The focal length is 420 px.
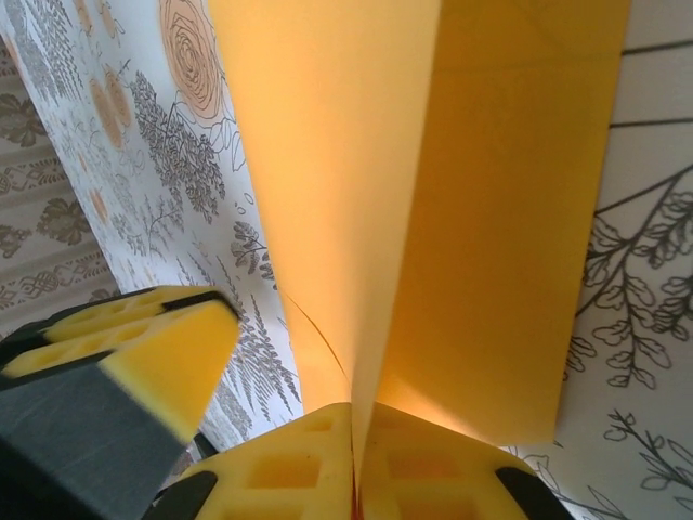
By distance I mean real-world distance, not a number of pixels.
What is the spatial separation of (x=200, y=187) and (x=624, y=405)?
153 mm

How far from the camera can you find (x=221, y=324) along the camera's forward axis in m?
0.137

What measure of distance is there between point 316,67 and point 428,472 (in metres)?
0.077

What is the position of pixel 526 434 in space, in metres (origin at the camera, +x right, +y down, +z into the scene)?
(0.034, 0.033, 0.079)

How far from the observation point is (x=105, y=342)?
124 millimetres

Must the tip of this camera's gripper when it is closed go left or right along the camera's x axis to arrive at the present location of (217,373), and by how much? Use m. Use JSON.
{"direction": "left", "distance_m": 0.043}

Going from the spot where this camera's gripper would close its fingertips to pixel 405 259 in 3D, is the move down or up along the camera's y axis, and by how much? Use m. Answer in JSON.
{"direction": "up", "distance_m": 0.036}

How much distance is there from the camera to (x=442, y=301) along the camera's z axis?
80mm

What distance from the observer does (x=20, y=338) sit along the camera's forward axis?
0.142 m

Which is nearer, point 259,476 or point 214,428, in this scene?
point 259,476

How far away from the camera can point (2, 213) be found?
1.805 feet

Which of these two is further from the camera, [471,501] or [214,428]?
[214,428]

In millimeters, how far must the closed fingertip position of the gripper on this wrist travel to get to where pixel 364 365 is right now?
17

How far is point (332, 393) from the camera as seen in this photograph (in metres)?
0.135

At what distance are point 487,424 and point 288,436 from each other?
0.041 meters

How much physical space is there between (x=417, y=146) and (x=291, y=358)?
0.371 feet

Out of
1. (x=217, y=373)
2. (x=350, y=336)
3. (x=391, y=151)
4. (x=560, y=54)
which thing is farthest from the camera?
(x=217, y=373)

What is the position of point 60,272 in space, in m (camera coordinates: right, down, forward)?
(-0.411, 0.018, 0.594)

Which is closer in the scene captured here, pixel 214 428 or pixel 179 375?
pixel 179 375

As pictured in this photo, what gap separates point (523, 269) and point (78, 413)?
11.6 centimetres

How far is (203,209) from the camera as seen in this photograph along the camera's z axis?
175 millimetres

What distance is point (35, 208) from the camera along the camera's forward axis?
0.570 metres

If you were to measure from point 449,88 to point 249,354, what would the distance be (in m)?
0.173

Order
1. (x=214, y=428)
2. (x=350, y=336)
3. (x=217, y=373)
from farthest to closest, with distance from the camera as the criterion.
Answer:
(x=214, y=428) > (x=217, y=373) > (x=350, y=336)

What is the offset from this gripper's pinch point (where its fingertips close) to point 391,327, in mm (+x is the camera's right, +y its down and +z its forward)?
(8, -20, 2)

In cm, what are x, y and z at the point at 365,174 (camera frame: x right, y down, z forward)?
(0.3, -1.7, 8.4)

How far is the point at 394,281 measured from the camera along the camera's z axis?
3.48 inches
